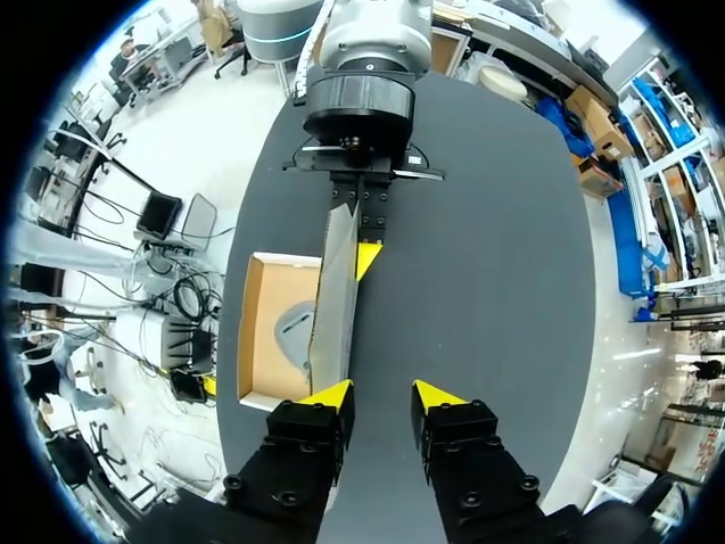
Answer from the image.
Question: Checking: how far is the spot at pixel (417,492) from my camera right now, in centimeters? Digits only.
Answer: 26.0

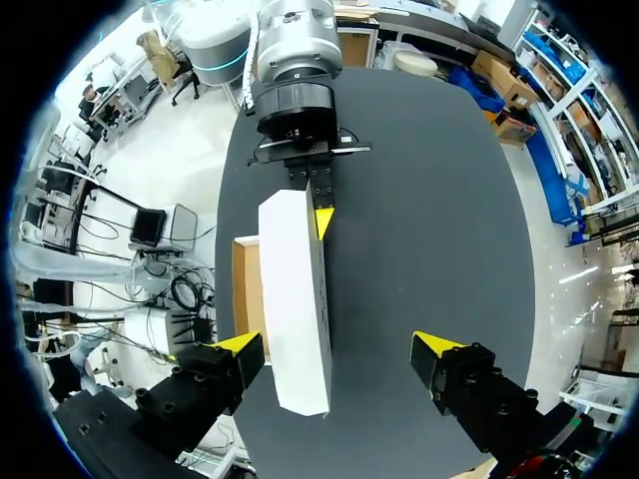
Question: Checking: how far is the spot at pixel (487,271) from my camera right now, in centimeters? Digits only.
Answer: 34.3

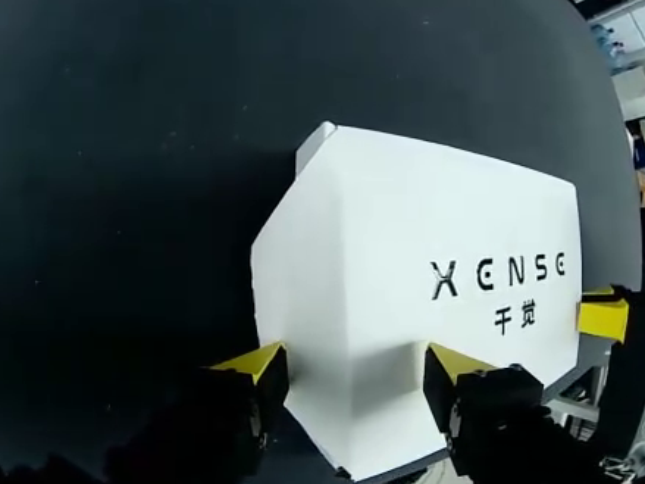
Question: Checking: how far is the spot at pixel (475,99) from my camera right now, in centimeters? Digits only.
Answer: 18.9

